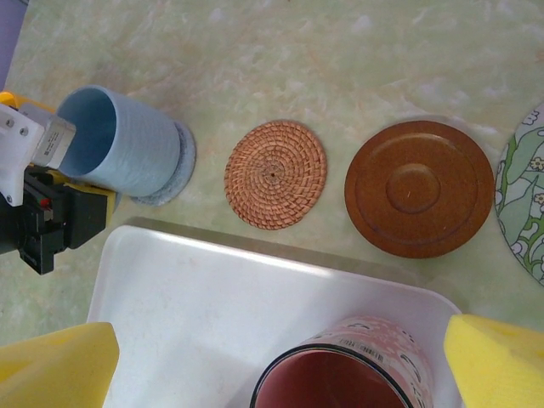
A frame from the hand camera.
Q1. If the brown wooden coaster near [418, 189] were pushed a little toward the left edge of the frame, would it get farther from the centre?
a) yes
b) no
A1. b

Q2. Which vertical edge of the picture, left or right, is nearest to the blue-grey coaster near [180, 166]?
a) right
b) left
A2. b

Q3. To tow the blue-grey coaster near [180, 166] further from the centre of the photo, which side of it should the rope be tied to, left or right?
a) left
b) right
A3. a

